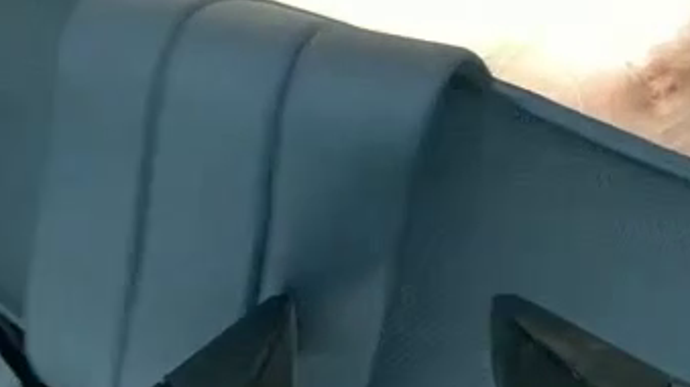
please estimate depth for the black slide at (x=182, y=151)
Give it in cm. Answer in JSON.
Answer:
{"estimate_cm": 10.8}
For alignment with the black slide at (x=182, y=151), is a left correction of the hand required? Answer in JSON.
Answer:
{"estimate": true}
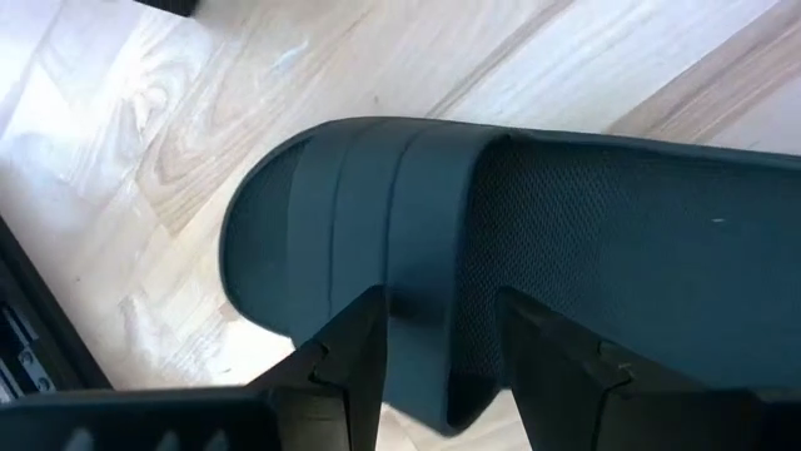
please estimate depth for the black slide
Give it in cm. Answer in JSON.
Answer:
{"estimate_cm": 12.4}
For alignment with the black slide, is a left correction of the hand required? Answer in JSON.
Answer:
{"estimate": false}
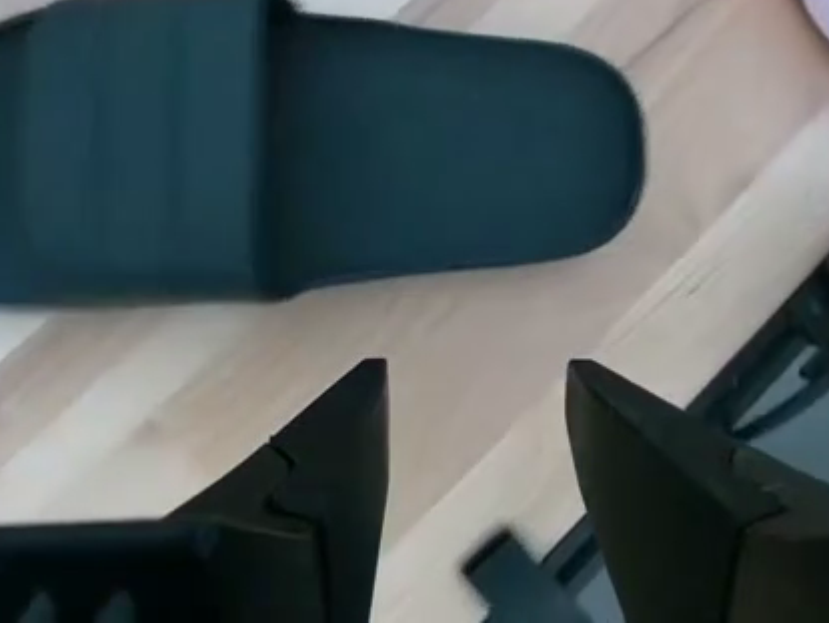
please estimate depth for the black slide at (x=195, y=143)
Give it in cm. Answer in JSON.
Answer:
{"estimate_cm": 16.9}
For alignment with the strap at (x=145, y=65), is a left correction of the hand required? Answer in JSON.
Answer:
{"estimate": true}
